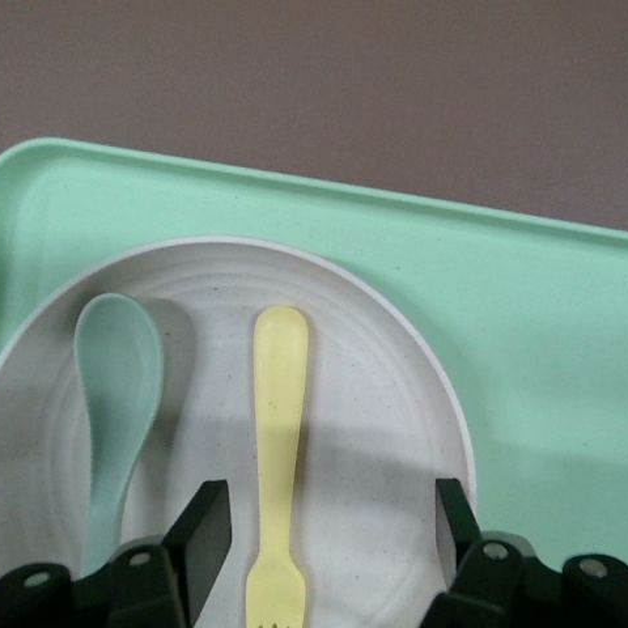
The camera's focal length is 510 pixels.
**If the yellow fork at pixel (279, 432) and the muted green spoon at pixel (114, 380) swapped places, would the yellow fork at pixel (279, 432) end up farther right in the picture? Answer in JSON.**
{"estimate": "no"}

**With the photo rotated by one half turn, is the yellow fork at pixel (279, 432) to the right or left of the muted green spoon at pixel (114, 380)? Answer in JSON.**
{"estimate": "left"}

